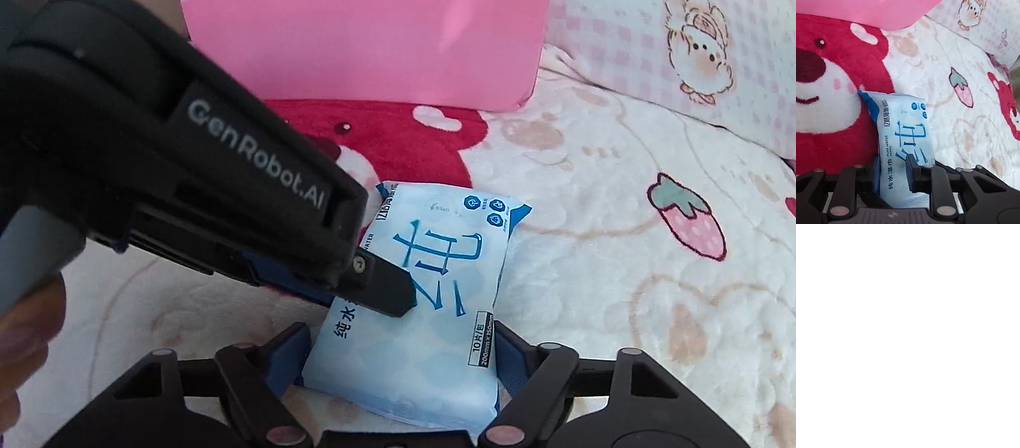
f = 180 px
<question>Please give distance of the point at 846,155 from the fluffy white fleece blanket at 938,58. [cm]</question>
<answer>24.3 cm</answer>
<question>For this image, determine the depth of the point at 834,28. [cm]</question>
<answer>19.1 cm</answer>
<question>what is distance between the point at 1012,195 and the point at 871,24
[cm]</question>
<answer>25.0 cm</answer>
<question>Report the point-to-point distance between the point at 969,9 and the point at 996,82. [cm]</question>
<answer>22.8 cm</answer>
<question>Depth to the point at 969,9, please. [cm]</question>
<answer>38.0 cm</answer>
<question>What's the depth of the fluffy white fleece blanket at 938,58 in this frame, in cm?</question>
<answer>31.8 cm</answer>
